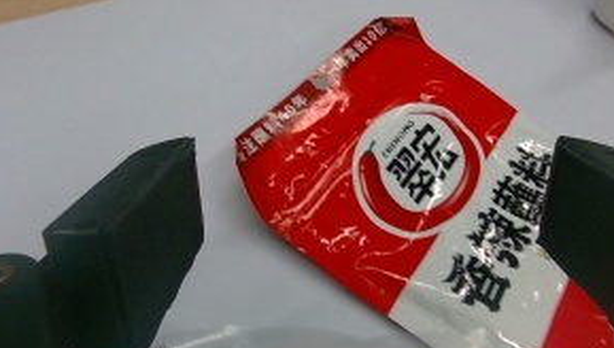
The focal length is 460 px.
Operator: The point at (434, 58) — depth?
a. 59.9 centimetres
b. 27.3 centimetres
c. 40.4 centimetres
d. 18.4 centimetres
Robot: b
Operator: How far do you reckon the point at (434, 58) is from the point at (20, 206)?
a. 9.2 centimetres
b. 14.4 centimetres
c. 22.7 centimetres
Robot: c
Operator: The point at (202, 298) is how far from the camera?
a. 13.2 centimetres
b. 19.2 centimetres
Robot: b
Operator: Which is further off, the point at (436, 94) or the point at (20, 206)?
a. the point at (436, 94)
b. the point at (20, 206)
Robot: a
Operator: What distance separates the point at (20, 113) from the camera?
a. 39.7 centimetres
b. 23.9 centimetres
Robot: b
